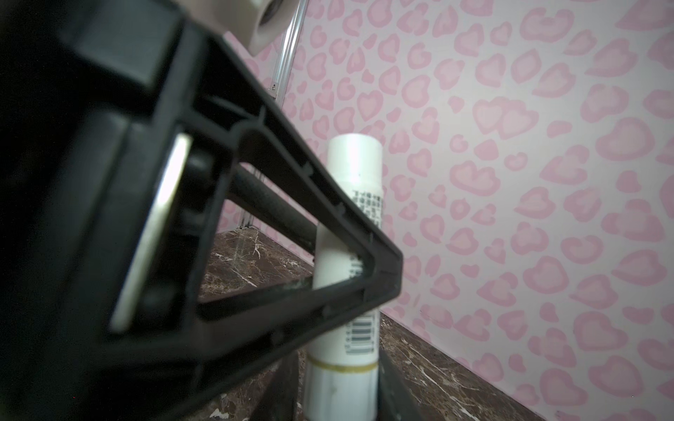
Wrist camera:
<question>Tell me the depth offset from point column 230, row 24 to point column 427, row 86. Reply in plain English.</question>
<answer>How much farther point column 427, row 86 is than point column 230, row 24 from the camera: 487 mm.</answer>
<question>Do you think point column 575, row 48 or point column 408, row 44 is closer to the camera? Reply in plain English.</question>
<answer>Between point column 575, row 48 and point column 408, row 44, the lens is nearest to point column 575, row 48.</answer>
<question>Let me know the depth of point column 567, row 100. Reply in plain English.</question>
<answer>The camera's distance to point column 567, row 100 comes out to 462 mm.</answer>
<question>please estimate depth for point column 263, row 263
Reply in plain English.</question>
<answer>In this image, the depth of point column 263, row 263 is roughly 618 mm.</answer>
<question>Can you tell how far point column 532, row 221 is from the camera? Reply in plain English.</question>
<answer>Point column 532, row 221 lies at roughly 490 mm from the camera.</answer>
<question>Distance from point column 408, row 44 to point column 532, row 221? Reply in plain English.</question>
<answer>A string stretched from point column 532, row 221 to point column 408, row 44 would measure 477 mm.</answer>
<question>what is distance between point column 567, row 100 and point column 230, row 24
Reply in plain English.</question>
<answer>The estimated distance from point column 230, row 24 to point column 567, row 100 is 635 mm.</answer>
